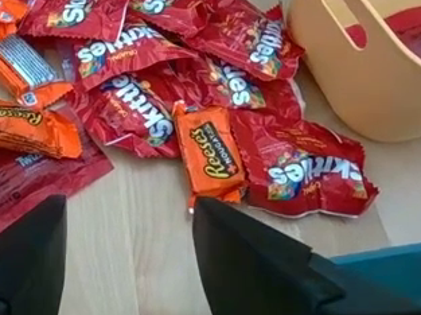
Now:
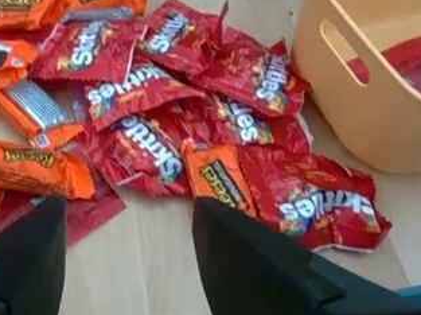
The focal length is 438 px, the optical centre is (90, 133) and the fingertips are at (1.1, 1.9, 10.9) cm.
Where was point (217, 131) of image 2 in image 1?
[208, 94]
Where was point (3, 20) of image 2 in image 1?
out of view
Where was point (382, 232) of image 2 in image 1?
[369, 198]
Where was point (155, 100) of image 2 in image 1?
[147, 60]
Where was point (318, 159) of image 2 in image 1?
[309, 125]
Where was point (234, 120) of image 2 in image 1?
[227, 84]
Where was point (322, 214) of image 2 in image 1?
[310, 180]
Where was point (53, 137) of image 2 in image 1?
[41, 96]
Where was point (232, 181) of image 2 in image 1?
[222, 144]
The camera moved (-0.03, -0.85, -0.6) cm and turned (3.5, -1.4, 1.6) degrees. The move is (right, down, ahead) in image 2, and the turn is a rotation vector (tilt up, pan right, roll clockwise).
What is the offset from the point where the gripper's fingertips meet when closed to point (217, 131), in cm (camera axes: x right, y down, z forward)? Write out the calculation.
Match in image 1: (208, 94)
Lens distortion: small
Corrected for the turn = (208, 94) rotated by (-3.5, 1.4, -1.6) degrees = (218, 117)
Shift in y = 117 − 131 = -14 px
Pixels from centre = 117 − 133 = -16 px
Depth = (focal length × move down − pixels from centre × move ahead) / shift = (438 × (-0.85) − (-16) × (-0.6)) / (-14) = (-372.3 − 9.6) / (-14) = -381.9 / (-14) = 27.3 cm
Right of the camera = (x − centre x) × depth / focal length = (217 − 90) × 27.3 / 438 = 7.9 cm
Down from the camera = (y − centre y) × depth / focal length = (131 − 133) × 27.3 / 438 = -0.1 cm
Offset = (right, down, depth) − fingertips = (7.9, -0.1, 27.3) − (1.1, 1.9, 10.9) = (6.8, -2.0, 16.4) cm
Between the fingers? no
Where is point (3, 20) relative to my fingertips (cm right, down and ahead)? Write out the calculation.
Match in image 1: out of view, so can't triangulate
Depth by eye ≈ 33.0 cm
Right of the camera = (x − centre x) × depth / focal length = (3 − 90) × 33.0 / 438 = -6.6 cm
Down from the camera = (y − centre y) × depth / focal length = (20 − 133) × 33.0 / 438 = -8.5 cm
Offset = (right, down, depth) − fingertips = (-6.6, -8.5, 33.0) − (1.1, 1.9, 10.9) = (-7.7, -10.4, 22.1) cm
Between the fingers? no
